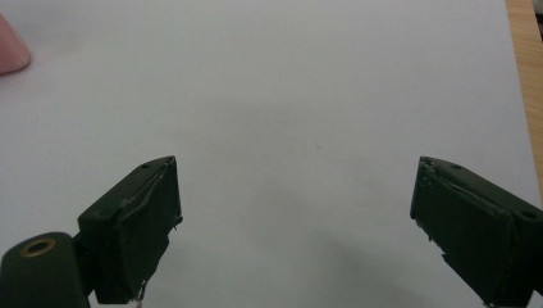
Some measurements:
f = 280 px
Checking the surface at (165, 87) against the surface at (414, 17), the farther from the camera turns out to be the surface at (414, 17).
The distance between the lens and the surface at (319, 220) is 13.6 centimeters.
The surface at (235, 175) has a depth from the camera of 14.9 centimeters.
